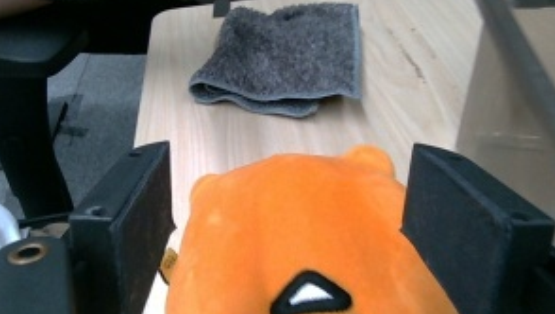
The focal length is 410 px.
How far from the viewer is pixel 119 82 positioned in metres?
1.55

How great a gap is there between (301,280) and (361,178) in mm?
64

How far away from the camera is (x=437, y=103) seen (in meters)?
0.36

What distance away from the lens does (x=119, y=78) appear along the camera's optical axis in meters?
1.56

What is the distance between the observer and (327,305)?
0.457 ft

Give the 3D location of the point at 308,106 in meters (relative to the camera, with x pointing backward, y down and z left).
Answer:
(-0.346, -0.042, -0.026)

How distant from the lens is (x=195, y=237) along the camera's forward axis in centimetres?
18.8

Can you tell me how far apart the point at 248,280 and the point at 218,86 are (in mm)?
232

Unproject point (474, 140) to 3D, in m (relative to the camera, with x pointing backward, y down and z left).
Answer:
(-0.278, -0.011, -0.129)

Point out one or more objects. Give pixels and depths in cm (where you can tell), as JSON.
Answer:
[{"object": "folded grey cloth", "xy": [284, 55], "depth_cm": 37.2}, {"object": "empty smoky-clear bin", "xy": [546, 103]}]

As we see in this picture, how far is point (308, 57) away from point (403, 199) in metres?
0.21

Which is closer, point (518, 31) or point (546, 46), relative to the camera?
point (518, 31)

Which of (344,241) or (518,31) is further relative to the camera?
(518,31)

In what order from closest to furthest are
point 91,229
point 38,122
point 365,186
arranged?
point 91,229
point 365,186
point 38,122

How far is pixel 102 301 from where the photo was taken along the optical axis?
2.74 inches

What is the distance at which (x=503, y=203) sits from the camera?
75 millimetres

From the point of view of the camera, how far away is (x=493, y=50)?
0.763 feet

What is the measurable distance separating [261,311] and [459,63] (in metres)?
0.34
